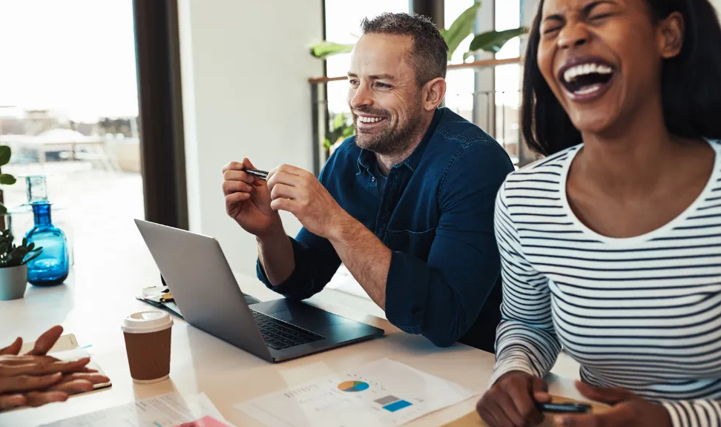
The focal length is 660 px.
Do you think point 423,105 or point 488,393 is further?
point 423,105

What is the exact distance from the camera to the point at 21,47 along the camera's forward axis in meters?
3.22

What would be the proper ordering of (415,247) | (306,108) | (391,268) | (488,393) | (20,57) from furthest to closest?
1. (306,108)
2. (20,57)
3. (415,247)
4. (391,268)
5. (488,393)

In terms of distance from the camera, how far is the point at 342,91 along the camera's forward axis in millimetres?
4057

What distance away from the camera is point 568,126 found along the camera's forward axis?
1157 mm

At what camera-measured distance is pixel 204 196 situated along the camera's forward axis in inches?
141

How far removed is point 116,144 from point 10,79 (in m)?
0.60

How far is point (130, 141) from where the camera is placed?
3.60 metres

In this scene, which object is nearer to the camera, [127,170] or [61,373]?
[61,373]

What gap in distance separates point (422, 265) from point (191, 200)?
2617 millimetres

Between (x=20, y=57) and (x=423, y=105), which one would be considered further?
(x=20, y=57)

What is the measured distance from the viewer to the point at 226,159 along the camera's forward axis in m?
3.66

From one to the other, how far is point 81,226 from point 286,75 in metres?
1.41

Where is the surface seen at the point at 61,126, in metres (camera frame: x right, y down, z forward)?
(-1.53, -0.45, 3.39)

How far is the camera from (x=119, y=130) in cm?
356

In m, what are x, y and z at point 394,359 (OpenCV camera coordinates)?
(0.06, 0.25, 1.12)

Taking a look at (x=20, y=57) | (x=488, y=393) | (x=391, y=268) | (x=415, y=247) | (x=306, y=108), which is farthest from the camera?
(x=306, y=108)

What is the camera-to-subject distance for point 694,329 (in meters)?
0.91

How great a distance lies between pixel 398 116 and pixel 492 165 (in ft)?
0.92

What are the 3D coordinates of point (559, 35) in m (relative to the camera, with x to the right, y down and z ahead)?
(0.30, -0.27, 1.00)

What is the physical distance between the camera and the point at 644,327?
0.94 metres

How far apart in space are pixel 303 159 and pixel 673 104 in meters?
3.13

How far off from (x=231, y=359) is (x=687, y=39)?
2.87 feet
